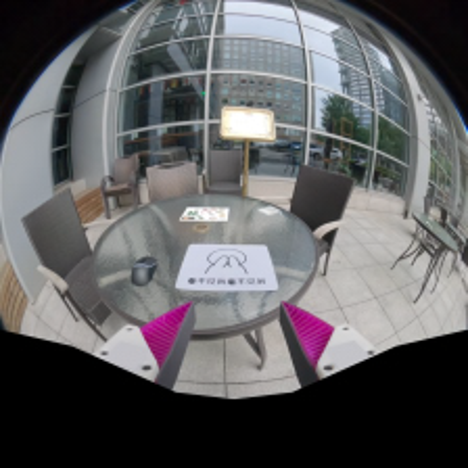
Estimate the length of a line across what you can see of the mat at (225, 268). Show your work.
Actual span ~ 26.7 cm
Edges: (180, 268), (272, 268)
Span in the image = 272 - 180 = 92 px
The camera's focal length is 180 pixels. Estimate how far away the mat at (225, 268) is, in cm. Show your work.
Depth = focal length * actual span / span in the image = 180 * 26.7 / 92 = 52.2 cm
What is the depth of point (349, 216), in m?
2.90
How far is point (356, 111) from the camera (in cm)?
236.3
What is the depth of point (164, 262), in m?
0.53
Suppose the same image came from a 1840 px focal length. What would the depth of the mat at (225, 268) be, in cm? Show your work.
Depth = focal length * actual span / span in the image = 1840 * 26.7 / 92 = 534.0 cm
